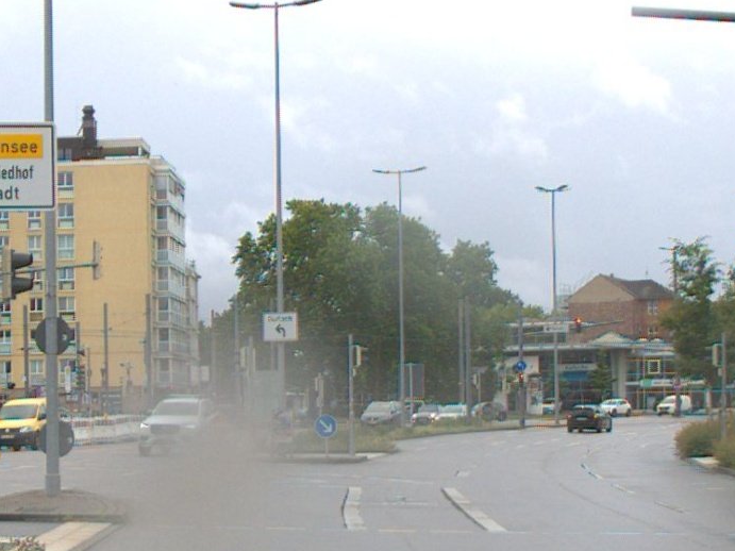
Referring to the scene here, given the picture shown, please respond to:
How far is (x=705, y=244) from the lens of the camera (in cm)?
5932

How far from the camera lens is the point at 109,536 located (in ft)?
65.6

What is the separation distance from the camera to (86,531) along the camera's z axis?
20497 mm

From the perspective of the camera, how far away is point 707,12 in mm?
19460

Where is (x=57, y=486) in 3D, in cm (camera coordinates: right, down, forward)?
(-491, 320, 2687)

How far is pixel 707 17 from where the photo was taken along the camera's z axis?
19.5 meters

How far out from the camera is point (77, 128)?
63.7ft

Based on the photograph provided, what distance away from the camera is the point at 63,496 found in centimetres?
2625

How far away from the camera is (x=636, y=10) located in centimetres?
1936

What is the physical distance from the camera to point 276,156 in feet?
158
